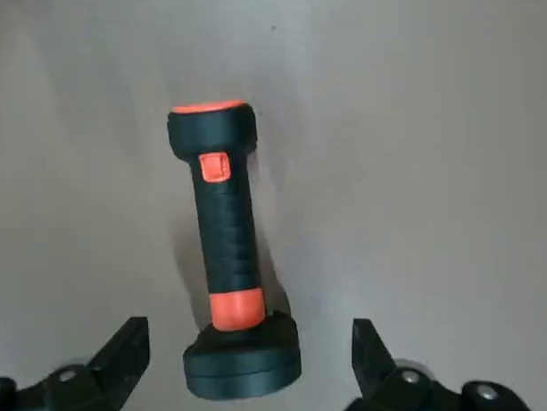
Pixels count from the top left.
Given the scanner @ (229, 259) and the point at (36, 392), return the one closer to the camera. The point at (36, 392).
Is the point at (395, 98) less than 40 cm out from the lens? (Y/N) Y.
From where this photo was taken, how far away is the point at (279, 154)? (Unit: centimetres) 24.1 cm.
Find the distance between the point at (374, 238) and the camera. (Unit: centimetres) 25.6 cm.
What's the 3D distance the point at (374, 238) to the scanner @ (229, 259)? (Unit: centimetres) 11.8 cm.
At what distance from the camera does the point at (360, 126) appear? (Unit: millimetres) 241 mm.
